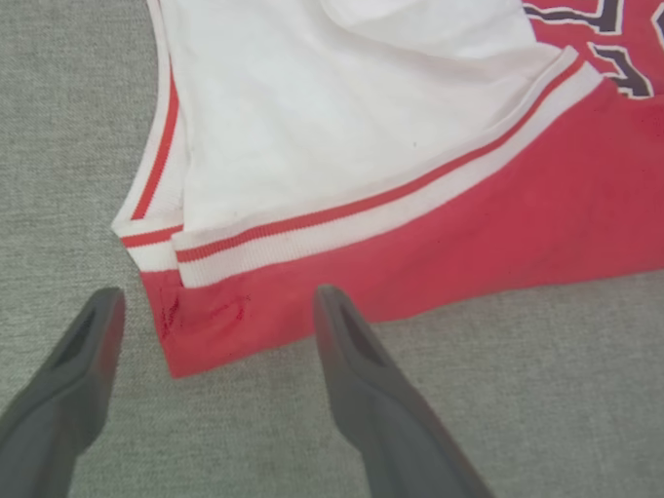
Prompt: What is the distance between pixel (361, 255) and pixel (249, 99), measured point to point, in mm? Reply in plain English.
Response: A string stretched from pixel (361, 255) to pixel (249, 99) would measure 67 millimetres.

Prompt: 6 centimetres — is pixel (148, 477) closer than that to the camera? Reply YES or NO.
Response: NO

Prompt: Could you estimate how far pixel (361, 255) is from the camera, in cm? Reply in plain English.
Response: Along the camera's viewing axis, pixel (361, 255) is 15.0 centimetres out.

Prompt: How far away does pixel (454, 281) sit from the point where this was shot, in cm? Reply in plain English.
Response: Looking through the camera, pixel (454, 281) is about 16.4 centimetres away.

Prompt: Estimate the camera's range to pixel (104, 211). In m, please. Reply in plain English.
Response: From the viewpoint of this photo, pixel (104, 211) is 0.148 metres away.

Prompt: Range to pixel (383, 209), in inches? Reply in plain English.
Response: The distance between the lens and pixel (383, 209) is 6.0 inches.

